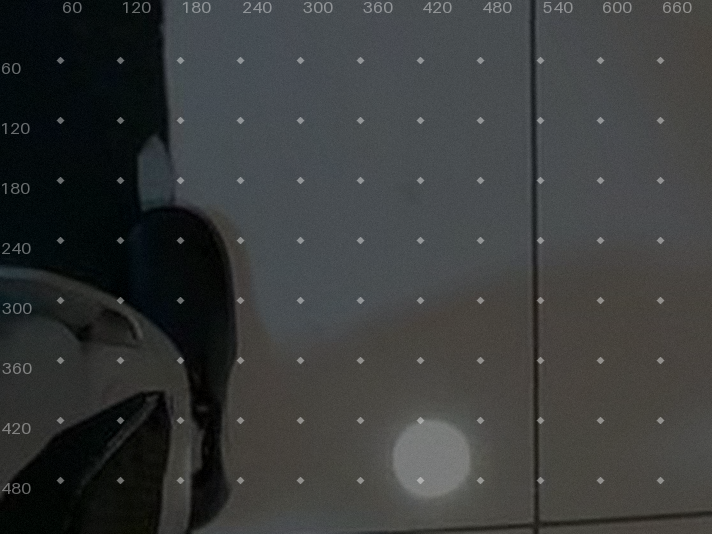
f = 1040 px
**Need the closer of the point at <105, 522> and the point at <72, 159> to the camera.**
The point at <105, 522>.

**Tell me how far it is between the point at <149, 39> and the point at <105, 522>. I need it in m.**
~0.58 m.

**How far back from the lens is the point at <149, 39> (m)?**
~0.63 m.

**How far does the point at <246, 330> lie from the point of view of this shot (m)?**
~0.65 m.

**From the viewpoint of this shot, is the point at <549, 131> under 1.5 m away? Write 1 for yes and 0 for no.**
1

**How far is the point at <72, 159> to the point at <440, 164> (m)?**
~0.23 m.

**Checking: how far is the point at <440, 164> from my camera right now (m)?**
~0.65 m.

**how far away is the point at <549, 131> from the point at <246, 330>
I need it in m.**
~0.23 m.

